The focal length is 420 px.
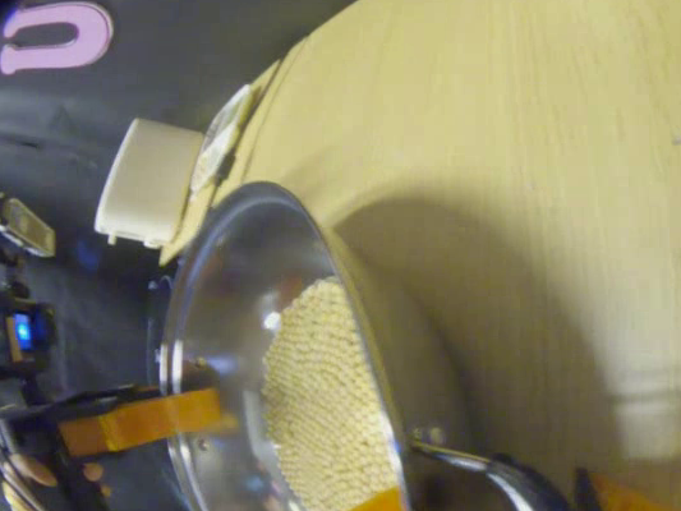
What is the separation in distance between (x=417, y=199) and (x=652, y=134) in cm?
12.6

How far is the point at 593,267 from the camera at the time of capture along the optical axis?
13.1 centimetres

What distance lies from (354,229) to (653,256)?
0.178 metres

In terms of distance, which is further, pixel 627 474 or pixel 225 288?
pixel 225 288

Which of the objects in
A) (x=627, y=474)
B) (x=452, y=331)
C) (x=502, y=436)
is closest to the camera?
(x=627, y=474)

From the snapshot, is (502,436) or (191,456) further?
(191,456)

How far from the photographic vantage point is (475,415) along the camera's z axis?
0.160 m

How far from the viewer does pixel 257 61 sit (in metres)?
0.540

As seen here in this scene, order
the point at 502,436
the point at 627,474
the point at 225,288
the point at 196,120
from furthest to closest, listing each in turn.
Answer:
the point at 196,120
the point at 225,288
the point at 502,436
the point at 627,474

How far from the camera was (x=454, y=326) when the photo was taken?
7.08 inches

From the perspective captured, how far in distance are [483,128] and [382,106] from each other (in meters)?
0.103

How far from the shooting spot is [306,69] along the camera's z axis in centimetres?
42.9

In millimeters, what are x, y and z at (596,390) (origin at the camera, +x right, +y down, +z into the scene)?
(90, 55, 118)

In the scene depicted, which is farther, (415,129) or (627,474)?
(415,129)

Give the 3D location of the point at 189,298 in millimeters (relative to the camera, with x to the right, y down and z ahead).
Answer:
(-121, 32, 306)

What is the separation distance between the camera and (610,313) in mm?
121

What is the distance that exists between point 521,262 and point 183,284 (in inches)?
9.51

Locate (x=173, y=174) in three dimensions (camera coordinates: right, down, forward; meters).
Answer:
(-0.316, -0.167, 0.687)

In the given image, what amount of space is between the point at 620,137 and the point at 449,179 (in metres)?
0.090

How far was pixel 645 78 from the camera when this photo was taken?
0.410 ft

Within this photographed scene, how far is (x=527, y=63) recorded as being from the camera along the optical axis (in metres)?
0.180

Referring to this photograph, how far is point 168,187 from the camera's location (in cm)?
68.0
